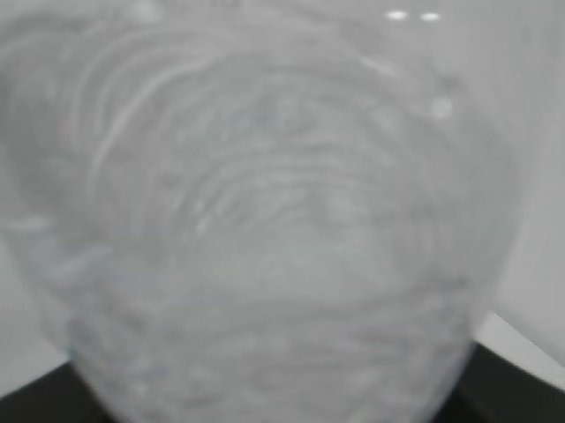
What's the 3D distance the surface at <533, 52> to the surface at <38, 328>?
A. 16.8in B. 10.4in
A
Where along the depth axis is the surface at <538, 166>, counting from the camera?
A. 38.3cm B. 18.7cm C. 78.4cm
A
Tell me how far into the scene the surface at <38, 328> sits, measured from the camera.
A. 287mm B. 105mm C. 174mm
A
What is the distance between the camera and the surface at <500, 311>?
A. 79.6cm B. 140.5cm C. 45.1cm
C
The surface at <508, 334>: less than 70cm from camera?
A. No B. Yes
B
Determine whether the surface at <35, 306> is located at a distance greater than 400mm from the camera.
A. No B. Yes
A
